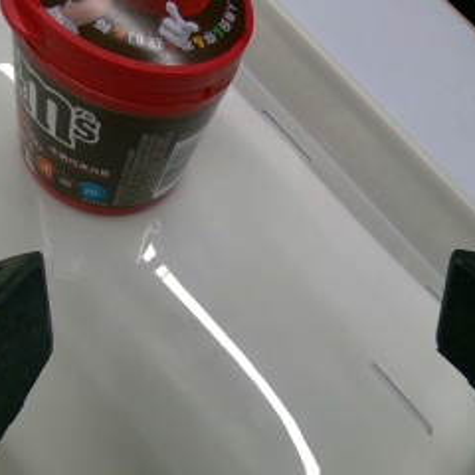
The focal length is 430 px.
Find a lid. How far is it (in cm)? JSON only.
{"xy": [155, 48], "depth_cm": 10.3}
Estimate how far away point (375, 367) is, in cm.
17.8
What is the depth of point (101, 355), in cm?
14.5
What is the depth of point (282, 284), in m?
0.180
